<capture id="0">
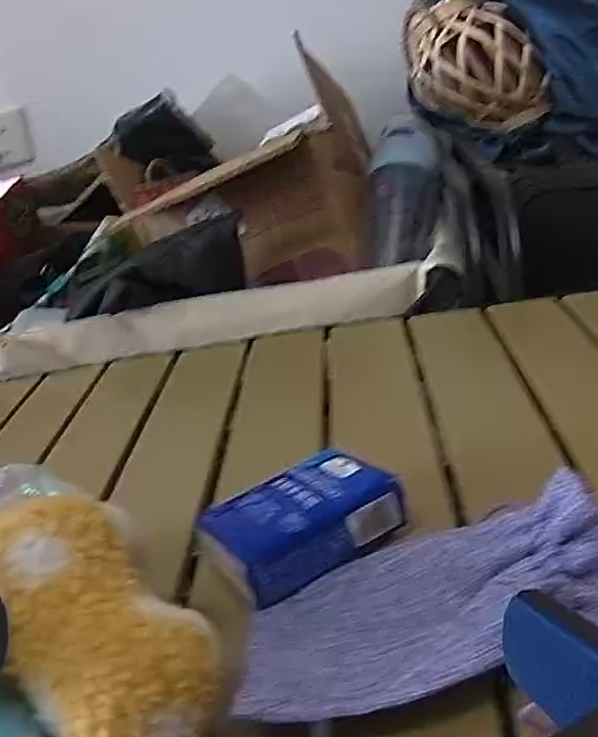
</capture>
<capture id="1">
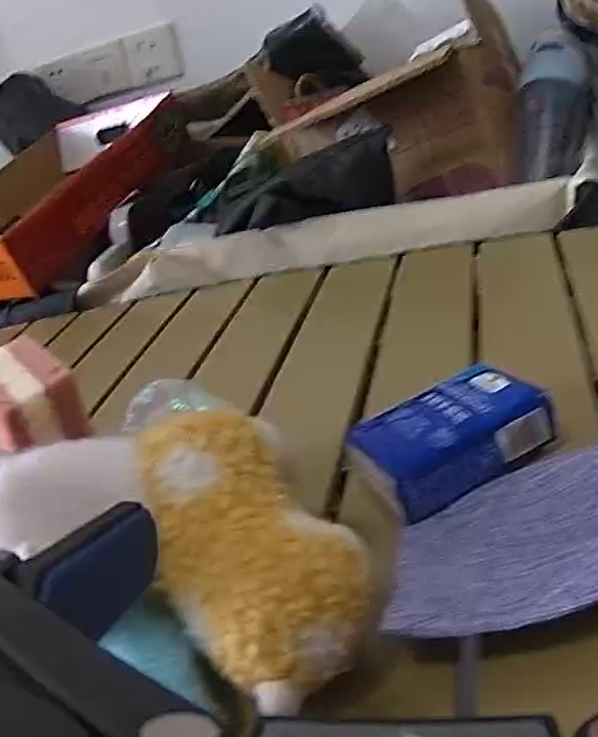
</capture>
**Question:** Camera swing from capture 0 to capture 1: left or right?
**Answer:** left

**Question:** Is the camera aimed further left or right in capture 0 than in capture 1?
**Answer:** right

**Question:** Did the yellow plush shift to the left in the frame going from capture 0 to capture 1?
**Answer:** no

